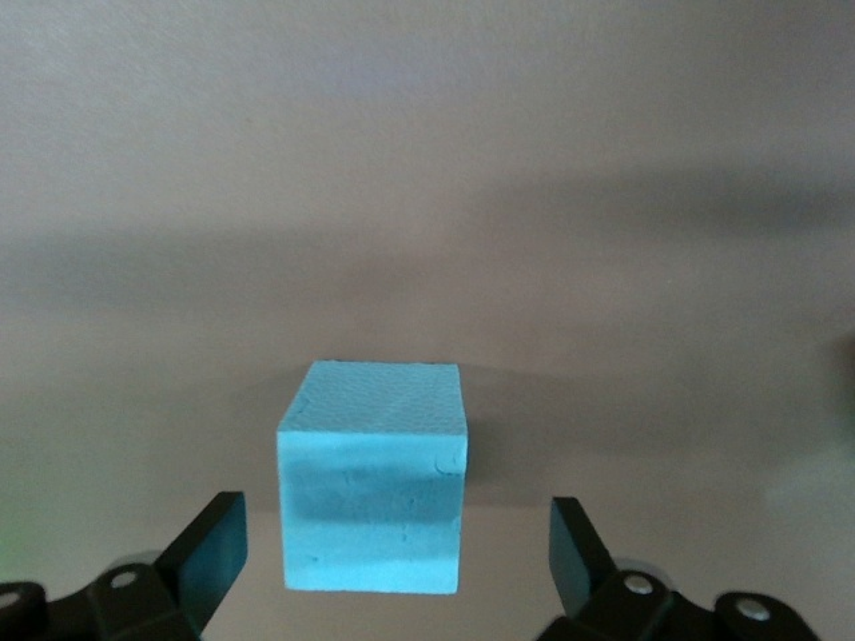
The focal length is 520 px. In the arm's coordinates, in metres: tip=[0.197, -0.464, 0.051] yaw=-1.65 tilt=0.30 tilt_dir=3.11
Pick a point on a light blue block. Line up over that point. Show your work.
Light blue block: pixel (374, 474)
Where the gripper would land: (399, 521)
Offset right in the picture ≈ -0.006 m
Offset up in the picture ≈ 0.019 m
Picture right, in the arm's axes = (cos(yaw), sin(yaw)) = (cos(-1.65), sin(-1.65)) = (-0.079, -0.997)
Picture up, in the arm's axes = (-sin(yaw), cos(yaw)) = (0.997, -0.079)
Move = offset right * picture right + offset up * picture up = -0.006 * (-0.079, -0.997) + 0.019 * (0.997, -0.079) = (0.019, 0.004) m
Goal = tip + move = (0.197, -0.464) + (0.019, 0.004) = (0.216, -0.460) m
Distance to move = sqrt(0.019^2 + 0.004^2) = 0.019 m
Lined up to begin with (within 0.02 m)? 0.019 < 0.02, so yes
